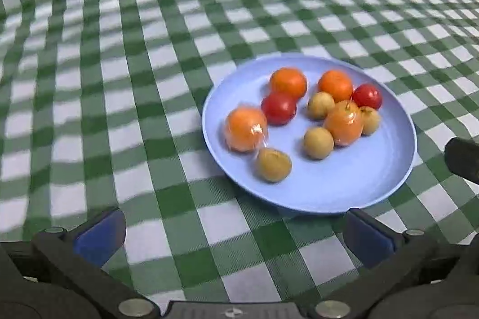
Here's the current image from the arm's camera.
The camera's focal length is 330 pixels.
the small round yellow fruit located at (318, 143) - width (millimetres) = 27
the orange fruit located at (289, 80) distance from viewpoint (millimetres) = 325
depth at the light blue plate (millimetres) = 278
